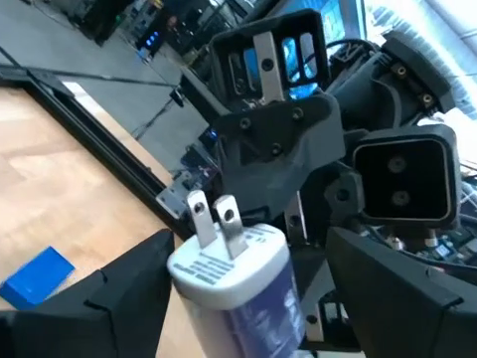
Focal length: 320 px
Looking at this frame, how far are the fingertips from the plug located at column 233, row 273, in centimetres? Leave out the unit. 2.9
